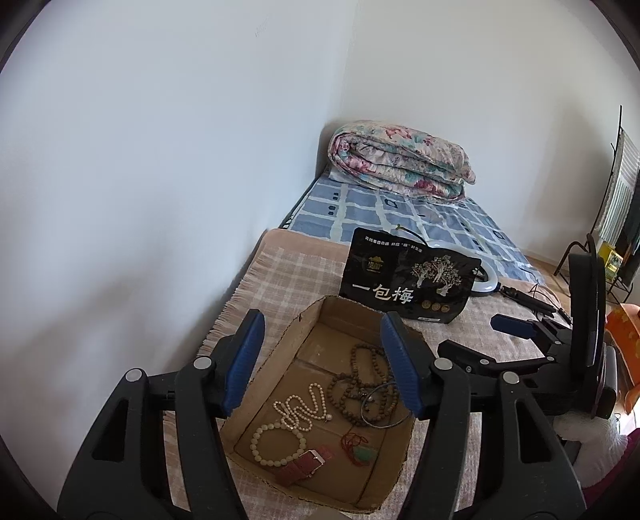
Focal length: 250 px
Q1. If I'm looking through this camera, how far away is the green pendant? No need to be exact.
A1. 8 in from the camera.

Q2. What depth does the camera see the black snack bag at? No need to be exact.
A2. Close to 16 in.

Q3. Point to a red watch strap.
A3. <304, 464>

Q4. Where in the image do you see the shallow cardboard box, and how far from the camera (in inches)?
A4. <296, 332>, 12 in

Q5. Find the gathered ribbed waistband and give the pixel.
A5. This photo doesn't show any gathered ribbed waistband.

